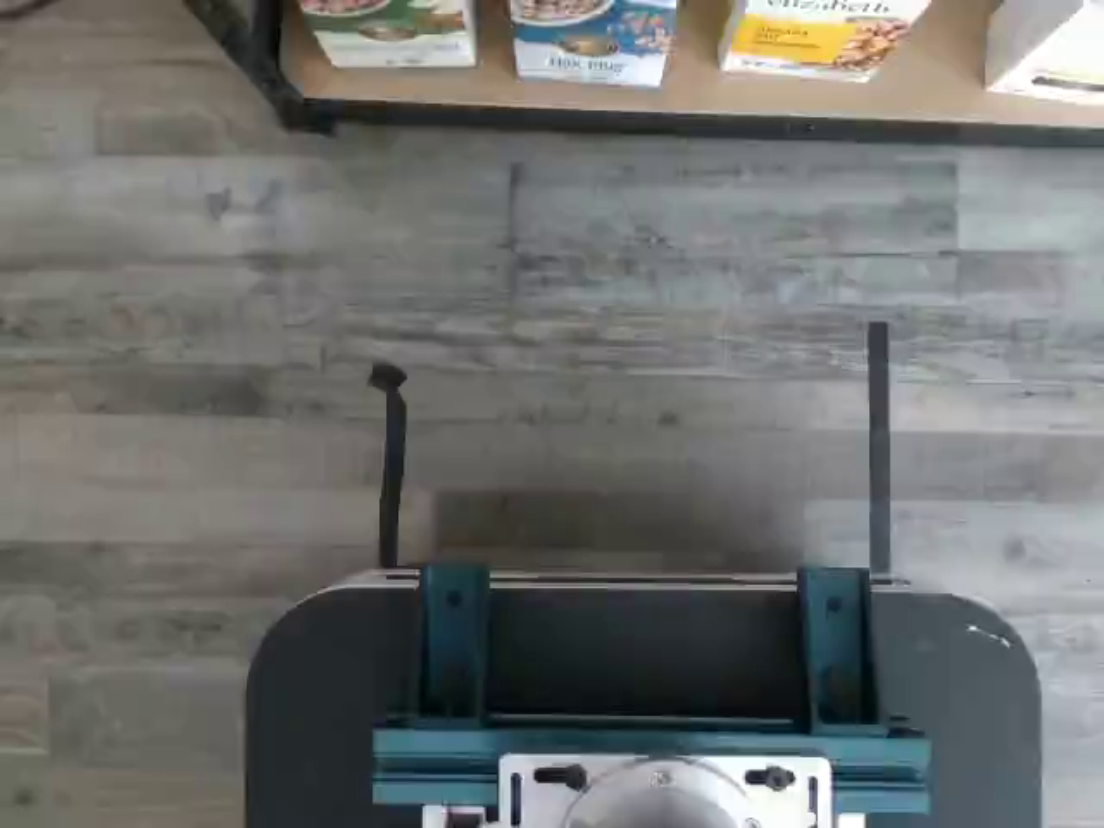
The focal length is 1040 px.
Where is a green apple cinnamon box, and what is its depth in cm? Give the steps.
Position in the image: (363, 33)
Edges: (314, 33), (473, 33)
Apparent span = 473 - 314 = 159 px
Actual span ≈ 13.9 cm
Depth = focal length * actual span / apparent span = 1040 * 13.9 / 159 = 90.9 cm
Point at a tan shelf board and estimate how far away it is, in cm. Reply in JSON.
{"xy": [928, 81], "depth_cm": 98.8}
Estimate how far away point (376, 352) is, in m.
1.007
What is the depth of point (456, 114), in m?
1.006
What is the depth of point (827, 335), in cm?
99.9
